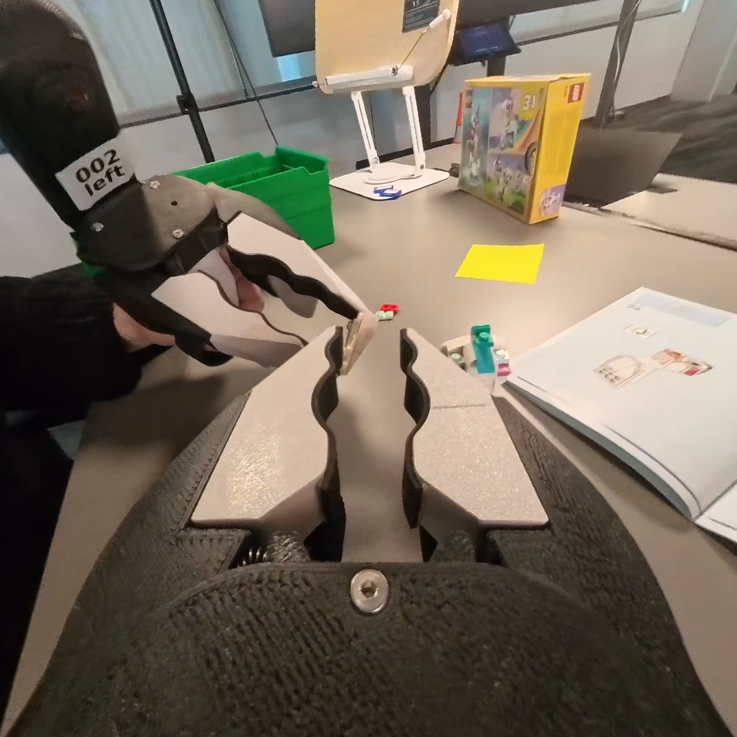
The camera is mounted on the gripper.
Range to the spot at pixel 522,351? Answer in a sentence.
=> I'd say 252mm.
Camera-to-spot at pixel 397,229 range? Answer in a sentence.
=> The spot at pixel 397,229 sits about 466mm away.
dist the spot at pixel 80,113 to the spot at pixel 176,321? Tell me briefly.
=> Close to 93mm.
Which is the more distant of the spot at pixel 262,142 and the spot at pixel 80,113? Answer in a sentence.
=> The spot at pixel 262,142 is further away.
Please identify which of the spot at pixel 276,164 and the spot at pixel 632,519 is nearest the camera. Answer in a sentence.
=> The spot at pixel 632,519 is the nearer one.
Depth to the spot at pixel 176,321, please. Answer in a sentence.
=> Its depth is about 165mm.
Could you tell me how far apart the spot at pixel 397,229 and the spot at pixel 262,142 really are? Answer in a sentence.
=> I'd say 2660mm.
